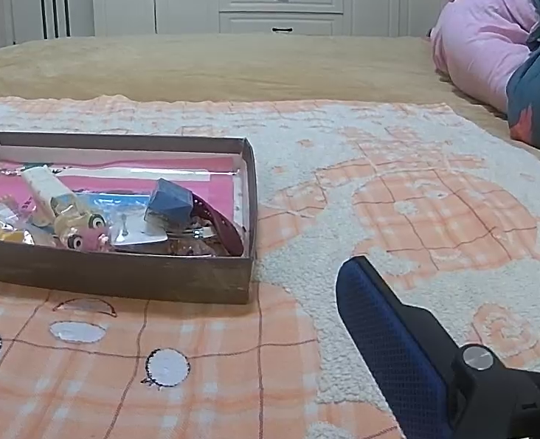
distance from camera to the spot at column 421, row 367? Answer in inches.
3.2 inches
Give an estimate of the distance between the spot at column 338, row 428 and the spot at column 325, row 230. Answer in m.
0.204 metres
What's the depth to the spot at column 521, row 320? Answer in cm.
28.8 centimetres
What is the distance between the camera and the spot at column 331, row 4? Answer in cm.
263.4 centimetres
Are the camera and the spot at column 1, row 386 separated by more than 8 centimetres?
yes
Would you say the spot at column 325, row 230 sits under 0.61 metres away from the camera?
yes
